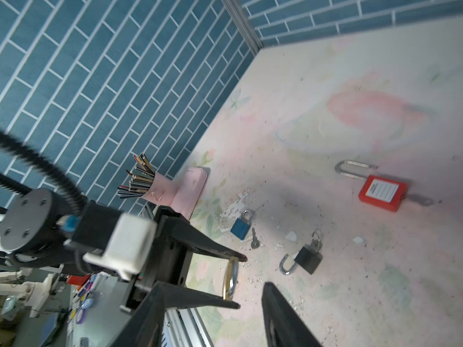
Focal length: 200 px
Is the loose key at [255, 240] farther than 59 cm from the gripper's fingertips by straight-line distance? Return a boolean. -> False
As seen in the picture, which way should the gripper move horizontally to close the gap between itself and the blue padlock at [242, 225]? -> Right
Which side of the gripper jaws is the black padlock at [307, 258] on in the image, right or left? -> Right
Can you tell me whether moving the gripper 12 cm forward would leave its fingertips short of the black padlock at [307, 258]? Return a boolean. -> True
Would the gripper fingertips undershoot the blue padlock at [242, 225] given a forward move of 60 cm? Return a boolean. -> False
